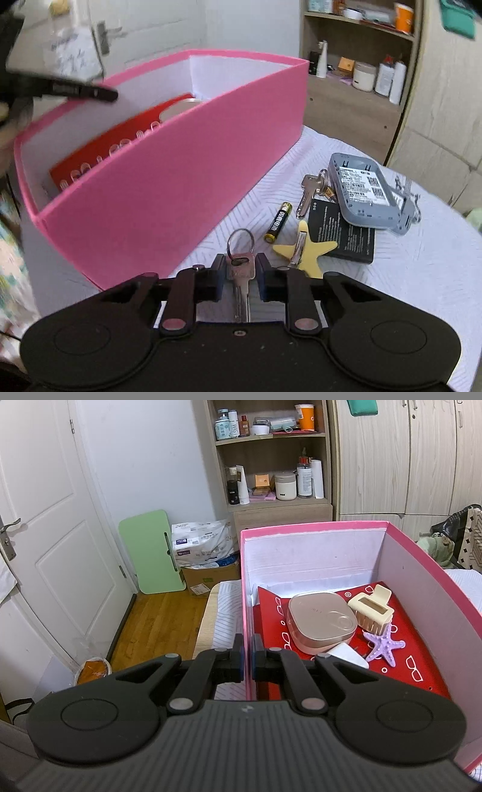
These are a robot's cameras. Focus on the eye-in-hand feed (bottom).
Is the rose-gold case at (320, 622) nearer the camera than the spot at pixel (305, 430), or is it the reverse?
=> rose-gold case at (320, 622)
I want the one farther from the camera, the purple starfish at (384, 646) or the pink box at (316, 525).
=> pink box
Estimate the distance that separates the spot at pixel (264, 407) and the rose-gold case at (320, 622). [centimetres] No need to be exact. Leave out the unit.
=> 116
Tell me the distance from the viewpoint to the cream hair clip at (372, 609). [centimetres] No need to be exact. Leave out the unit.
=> 23
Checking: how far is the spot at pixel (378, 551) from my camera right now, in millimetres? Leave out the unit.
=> 289
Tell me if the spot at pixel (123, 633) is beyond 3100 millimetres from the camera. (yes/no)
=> no
